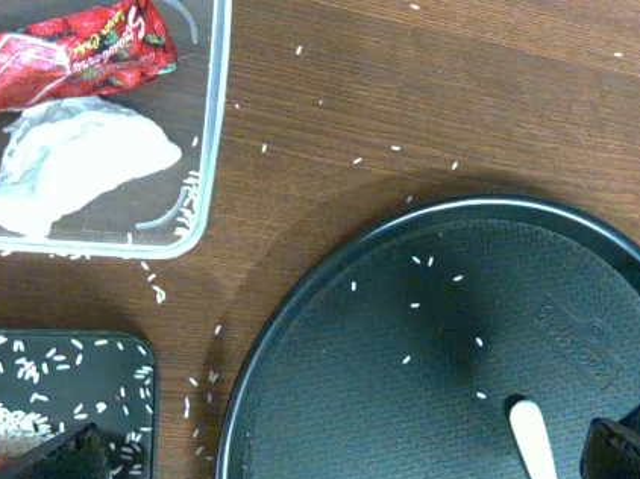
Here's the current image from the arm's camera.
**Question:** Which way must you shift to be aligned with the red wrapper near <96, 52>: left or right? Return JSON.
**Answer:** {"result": "left"}

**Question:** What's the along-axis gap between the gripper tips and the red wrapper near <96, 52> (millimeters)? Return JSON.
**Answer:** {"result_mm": 240}

